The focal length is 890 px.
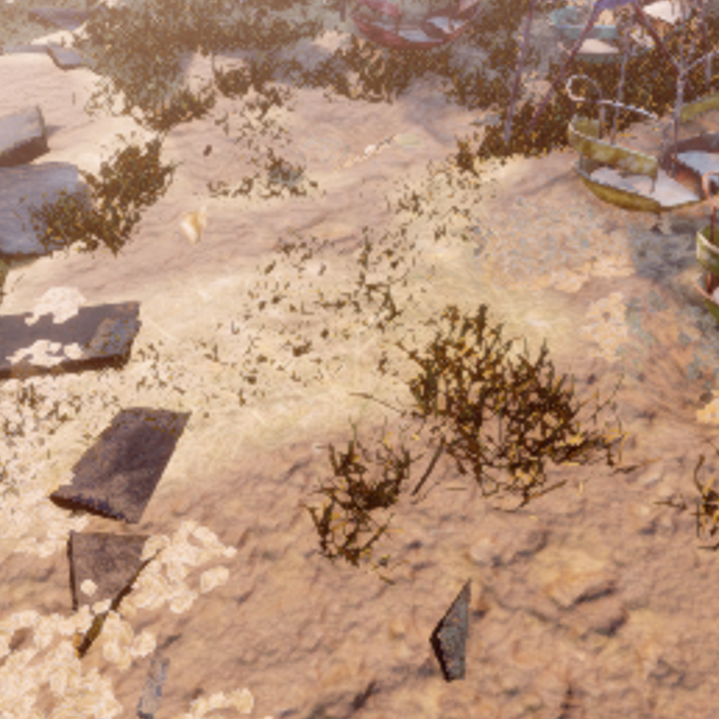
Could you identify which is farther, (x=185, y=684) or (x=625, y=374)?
(x=625, y=374)

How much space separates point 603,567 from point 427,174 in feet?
19.3

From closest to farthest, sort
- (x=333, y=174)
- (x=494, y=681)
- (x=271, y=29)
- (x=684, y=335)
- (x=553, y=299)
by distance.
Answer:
(x=494, y=681)
(x=684, y=335)
(x=553, y=299)
(x=333, y=174)
(x=271, y=29)

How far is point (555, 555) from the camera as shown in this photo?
6.23 m

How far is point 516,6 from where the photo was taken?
15.1 m

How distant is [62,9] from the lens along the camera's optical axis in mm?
17090

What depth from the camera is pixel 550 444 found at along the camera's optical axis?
7.03 m

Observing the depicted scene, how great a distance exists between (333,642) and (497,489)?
164 centimetres

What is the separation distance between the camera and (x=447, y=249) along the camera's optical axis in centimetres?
938

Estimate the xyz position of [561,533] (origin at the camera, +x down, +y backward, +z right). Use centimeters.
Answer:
(120, -637, 143)

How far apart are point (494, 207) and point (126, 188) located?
435 centimetres

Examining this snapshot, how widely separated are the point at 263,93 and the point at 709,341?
749cm

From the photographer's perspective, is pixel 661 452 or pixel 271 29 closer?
pixel 661 452

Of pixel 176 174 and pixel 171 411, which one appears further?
pixel 176 174

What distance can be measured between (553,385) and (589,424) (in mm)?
541

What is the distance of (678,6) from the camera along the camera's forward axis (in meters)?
12.4

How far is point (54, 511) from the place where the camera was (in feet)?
23.1

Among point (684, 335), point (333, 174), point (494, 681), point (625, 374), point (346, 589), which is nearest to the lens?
point (494, 681)

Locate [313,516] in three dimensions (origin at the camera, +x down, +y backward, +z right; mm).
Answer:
(1088, -6414, -321)

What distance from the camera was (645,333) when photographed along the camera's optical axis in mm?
8135

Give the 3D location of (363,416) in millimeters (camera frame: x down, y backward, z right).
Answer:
(451, -7508, 39)

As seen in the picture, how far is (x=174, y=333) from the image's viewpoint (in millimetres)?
8716

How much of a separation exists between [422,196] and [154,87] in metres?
5.35
